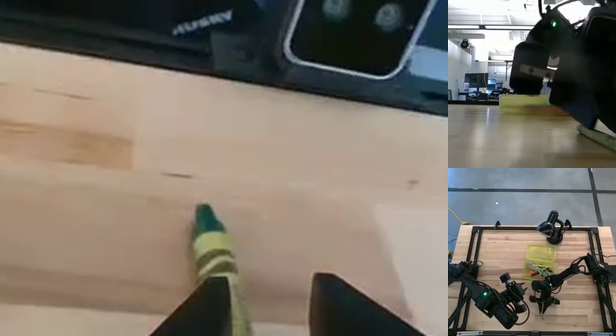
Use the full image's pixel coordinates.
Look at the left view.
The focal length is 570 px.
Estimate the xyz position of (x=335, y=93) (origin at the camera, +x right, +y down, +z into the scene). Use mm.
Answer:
(39, -26, 202)

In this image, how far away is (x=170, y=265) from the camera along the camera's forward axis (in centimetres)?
12.9

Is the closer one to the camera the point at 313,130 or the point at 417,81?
the point at 313,130

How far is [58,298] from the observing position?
0.375 feet

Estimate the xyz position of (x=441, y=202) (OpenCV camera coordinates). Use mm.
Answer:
(67, 11, 175)

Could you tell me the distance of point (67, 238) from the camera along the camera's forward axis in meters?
0.127

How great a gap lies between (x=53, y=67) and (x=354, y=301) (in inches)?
4.86

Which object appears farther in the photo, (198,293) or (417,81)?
(417,81)

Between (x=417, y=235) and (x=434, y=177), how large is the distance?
32 mm

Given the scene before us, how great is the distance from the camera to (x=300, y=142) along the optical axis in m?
0.178

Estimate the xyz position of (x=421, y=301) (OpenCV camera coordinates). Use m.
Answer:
(0.049, 0.034, 0.141)

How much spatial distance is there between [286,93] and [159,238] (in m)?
0.084

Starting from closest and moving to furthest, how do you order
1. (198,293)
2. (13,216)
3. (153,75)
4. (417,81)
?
1. (198,293)
2. (13,216)
3. (153,75)
4. (417,81)

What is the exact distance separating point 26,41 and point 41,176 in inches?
2.40

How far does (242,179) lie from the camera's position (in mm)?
158

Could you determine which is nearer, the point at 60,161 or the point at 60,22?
the point at 60,161

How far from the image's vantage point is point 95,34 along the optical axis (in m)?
0.191

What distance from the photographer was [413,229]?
0.161 meters

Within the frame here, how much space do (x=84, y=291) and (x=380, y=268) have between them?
0.075 metres

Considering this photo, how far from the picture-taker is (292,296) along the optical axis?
132 millimetres

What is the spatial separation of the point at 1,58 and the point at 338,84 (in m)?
0.110

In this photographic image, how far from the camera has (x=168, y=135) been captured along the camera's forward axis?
0.537ft

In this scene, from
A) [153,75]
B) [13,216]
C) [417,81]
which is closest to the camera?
[13,216]
